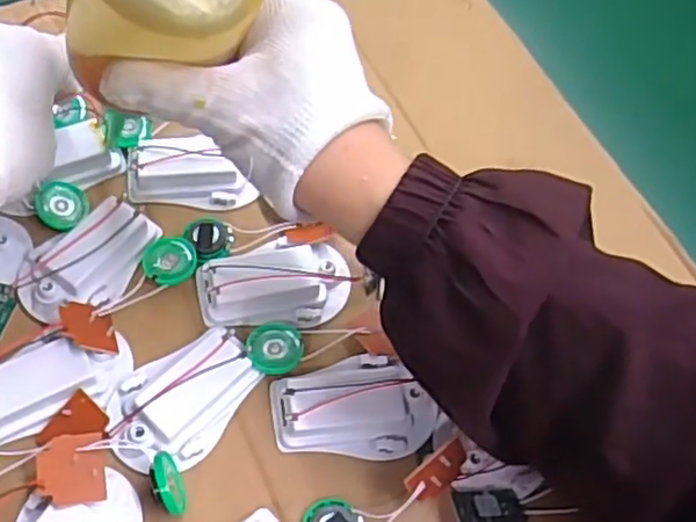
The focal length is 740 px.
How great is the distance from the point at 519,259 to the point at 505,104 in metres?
0.23

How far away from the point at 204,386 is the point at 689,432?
20.2 cm

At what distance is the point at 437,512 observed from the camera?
0.35 m

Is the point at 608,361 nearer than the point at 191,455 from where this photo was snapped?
Yes

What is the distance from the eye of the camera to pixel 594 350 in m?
0.27

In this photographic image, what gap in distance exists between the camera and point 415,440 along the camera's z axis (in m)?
0.36

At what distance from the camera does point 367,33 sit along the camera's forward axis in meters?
0.49

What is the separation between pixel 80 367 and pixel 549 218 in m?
0.22

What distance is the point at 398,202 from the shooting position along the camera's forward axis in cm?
27.7

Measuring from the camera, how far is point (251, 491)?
13.51 inches

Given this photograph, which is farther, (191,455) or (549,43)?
(549,43)

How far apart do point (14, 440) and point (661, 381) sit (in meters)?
0.28

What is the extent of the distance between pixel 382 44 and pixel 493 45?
0.07 m

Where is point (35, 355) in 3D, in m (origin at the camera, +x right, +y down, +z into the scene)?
(-0.150, 0.045, 0.339)

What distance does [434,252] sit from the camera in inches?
10.73

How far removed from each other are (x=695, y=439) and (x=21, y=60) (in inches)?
11.72

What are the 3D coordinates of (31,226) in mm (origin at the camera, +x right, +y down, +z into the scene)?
(-174, -19, 390)

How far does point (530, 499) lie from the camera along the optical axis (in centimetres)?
35.5

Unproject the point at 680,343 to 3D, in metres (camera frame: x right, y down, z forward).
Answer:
(0.114, 0.029, 0.266)

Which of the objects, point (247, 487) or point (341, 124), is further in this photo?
point (247, 487)

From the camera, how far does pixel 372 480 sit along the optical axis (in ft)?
1.16

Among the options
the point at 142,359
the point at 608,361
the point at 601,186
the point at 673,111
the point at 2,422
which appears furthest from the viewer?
the point at 673,111

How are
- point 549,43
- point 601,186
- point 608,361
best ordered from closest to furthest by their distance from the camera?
point 608,361, point 601,186, point 549,43
